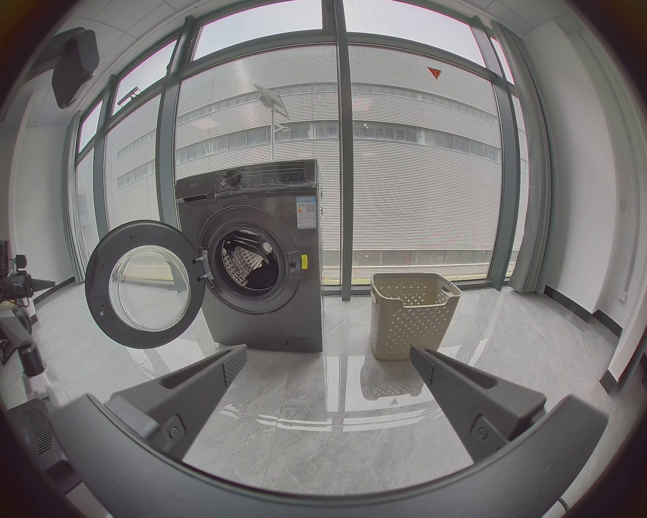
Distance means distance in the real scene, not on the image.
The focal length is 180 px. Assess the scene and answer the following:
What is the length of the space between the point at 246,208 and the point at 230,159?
87.2 cm

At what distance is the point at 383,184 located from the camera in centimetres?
111.7

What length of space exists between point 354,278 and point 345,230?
0.424 m

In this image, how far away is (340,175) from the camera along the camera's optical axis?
1.124 metres

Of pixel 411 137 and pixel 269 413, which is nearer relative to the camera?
pixel 269 413

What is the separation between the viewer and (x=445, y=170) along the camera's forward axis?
1.057 meters

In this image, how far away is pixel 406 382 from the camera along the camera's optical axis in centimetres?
59.3

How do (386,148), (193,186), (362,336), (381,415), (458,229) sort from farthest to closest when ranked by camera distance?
(458,229)
(386,148)
(362,336)
(193,186)
(381,415)

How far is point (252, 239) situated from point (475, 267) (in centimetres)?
181.3

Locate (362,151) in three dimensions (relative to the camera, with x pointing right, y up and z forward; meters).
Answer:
(0.264, 0.713, 1.054)

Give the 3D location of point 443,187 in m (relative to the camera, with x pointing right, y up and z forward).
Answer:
(0.898, 0.529, 1.100)

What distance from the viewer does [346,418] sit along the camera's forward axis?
18.93 inches

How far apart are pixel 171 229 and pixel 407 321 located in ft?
3.134

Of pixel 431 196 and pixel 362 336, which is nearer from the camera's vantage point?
pixel 362 336

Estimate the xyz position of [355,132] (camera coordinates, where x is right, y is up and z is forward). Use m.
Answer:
(0.216, 0.841, 1.010)

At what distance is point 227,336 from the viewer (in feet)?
2.540

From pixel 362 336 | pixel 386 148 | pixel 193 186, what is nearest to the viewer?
pixel 193 186

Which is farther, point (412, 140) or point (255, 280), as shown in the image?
point (412, 140)

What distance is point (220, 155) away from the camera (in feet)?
3.607

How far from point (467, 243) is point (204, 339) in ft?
6.678

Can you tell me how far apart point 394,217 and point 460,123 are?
0.977 m

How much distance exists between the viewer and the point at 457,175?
106.3cm

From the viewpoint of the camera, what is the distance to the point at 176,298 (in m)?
0.523
